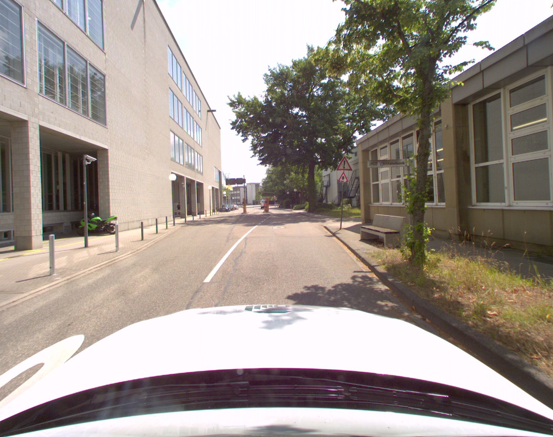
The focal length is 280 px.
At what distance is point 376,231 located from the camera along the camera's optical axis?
347 inches

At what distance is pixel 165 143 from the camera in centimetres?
2463

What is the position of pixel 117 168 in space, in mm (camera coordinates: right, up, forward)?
(-9546, 2926, 15922)

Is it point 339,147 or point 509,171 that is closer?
point 509,171

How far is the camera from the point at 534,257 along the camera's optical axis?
20.9 ft

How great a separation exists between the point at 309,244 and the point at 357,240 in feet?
5.38

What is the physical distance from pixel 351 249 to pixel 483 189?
454cm

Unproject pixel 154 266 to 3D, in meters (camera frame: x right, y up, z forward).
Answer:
(-3.11, -1.19, 6.97)

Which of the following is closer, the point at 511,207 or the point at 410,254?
the point at 410,254

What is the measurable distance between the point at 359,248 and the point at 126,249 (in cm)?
789

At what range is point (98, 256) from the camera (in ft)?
27.6

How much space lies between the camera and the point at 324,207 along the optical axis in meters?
34.0

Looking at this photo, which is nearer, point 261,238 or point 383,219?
point 383,219

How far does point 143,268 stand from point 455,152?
964cm

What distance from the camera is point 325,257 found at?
7.48 m

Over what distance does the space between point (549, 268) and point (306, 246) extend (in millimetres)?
5632

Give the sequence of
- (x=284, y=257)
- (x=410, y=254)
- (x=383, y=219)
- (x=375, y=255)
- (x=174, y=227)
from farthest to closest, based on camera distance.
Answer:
(x=174, y=227), (x=383, y=219), (x=284, y=257), (x=375, y=255), (x=410, y=254)

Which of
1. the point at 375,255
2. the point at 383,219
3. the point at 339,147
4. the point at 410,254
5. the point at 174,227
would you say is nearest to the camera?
the point at 410,254

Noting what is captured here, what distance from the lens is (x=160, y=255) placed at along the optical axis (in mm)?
8468

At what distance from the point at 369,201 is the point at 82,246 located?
572 inches

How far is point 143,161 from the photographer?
19.8 meters

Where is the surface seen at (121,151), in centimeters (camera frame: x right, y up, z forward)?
(-964, 413, 1651)

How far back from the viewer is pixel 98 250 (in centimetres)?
970
